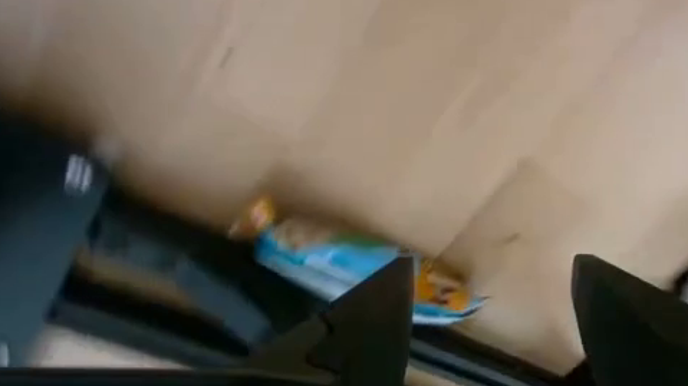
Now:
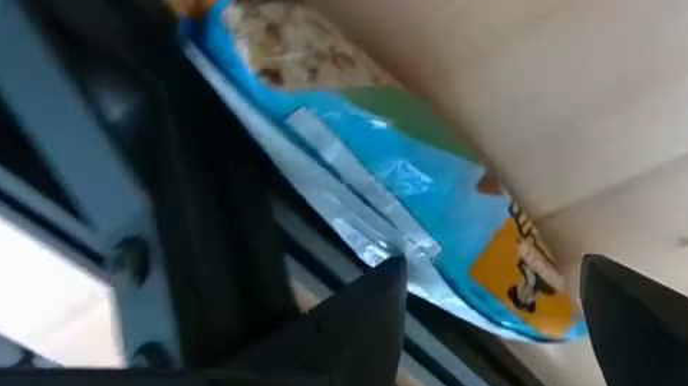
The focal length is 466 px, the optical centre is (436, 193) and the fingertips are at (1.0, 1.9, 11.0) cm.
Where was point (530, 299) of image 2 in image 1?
[443, 297]
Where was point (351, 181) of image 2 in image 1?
[343, 279]
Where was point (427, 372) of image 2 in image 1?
[422, 362]
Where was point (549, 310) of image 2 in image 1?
[456, 299]
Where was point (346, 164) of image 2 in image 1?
[338, 271]
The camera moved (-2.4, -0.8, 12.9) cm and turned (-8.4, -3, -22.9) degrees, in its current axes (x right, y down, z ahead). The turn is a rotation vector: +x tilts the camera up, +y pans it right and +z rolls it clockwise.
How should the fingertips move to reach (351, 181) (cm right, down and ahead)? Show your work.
Match in image 1: (343, 279)
Lens distortion: small, but the shift is too small to rely on once the turn is undone
Depth ~ 9.3 cm
Right of the camera = (x - centre x) * depth / focal length = (351 - 436) * 9.3 / 466 = -1.7 cm
Down from the camera = (y - centre y) * depth / focal length = (181 - 193) * 9.3 / 466 = -0.2 cm
Offset = (right, down, depth) - fingertips = (-1.7, -0.2, 9.3) - (1.0, 1.9, 11.0) = (-2.7, -2.1, -1.7) cm
Between the fingers? no
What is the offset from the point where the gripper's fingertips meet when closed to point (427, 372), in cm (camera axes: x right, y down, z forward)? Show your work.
Match in image 1: (422, 362)
Lens distortion: small
Corrected for the turn = (422, 362) rotated by (8.4, 3, 22.9) degrees = (397, 276)
Parallax in y = 276 - 372 = -96 px
Pixels from centre = 276 - 193 = 83 px
Depth = (focal length * move down - pixels from centre * move ahead) / parallax = (466 * (-0.8) - 83 * 12.9) / (-96) = (-372.8 - 1070.7) / (-96) = -1443.5 / (-96) = 15.0 cm
Right of the camera = (x - centre x) * depth / focal length = (427 - 436) * 15.0 / 466 = -0.3 cm
Down from the camera = (y - centre y) * depth / focal length = (372 - 193) * 15.0 / 466 = 5.8 cm
Offset = (right, down, depth) - fingertips = (-0.3, 5.8, 15.0) - (1.0, 1.9, 11.0) = (-1.3, 3.9, 4.0) cm
Between the fingers? no
